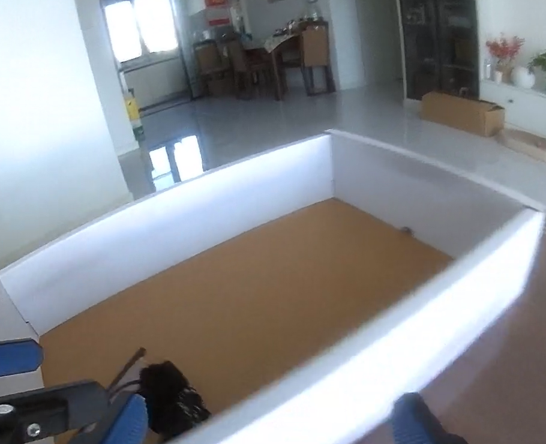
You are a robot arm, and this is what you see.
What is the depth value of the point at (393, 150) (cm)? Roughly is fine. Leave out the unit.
42
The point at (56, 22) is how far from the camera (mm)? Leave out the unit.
1460
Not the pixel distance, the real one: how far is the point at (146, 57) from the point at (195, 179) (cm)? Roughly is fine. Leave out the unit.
536
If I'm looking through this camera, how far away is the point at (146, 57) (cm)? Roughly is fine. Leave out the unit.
487
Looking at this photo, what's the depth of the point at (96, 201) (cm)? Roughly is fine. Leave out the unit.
199
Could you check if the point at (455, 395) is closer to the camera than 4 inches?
no
